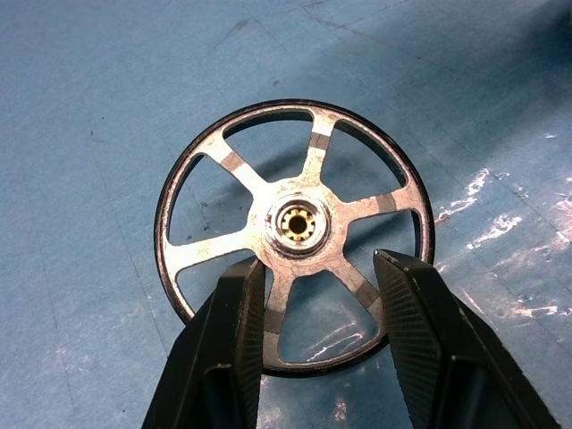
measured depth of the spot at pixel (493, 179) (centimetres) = 12.5
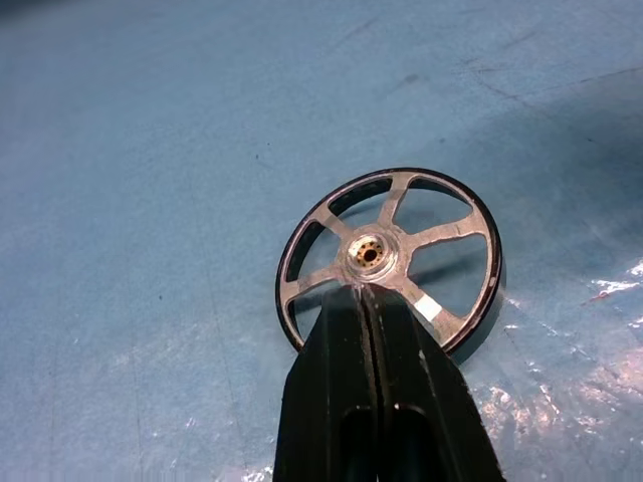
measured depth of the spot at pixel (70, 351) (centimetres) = 17.5
